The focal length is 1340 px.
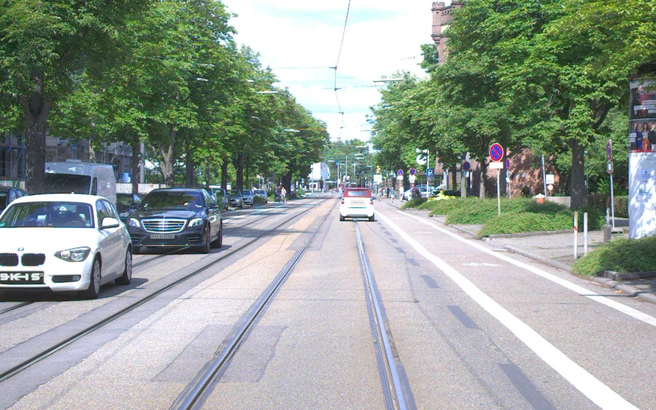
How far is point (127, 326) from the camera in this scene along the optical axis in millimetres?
14506

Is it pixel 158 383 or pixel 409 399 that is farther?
pixel 158 383

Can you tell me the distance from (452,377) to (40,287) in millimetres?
8463

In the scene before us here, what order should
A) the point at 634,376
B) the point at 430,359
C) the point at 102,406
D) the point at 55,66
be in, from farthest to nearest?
the point at 55,66 → the point at 430,359 → the point at 634,376 → the point at 102,406

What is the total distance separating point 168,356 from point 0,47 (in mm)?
23334

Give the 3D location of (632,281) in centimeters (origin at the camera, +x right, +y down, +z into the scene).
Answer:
(505, 127, 2229)

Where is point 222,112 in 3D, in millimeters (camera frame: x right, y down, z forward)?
(-6152, -5320, 78068)

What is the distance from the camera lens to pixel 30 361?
38.4 feet

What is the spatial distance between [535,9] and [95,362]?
33996mm

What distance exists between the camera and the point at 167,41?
189 feet

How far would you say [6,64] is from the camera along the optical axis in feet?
110

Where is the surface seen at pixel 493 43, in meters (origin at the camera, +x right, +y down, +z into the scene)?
(5.52, -5.34, 44.70)

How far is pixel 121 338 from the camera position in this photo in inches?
524

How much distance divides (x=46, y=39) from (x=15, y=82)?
1429 millimetres

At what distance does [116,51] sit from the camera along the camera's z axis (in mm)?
40943

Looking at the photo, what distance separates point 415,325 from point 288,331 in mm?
1526

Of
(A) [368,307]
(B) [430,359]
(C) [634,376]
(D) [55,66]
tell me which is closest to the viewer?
(C) [634,376]

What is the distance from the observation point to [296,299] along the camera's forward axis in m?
18.1

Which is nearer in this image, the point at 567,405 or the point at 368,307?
the point at 567,405

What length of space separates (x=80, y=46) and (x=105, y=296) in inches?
861

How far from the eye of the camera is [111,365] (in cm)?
1132

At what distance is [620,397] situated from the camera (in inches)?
393

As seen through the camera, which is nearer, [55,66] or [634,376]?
[634,376]
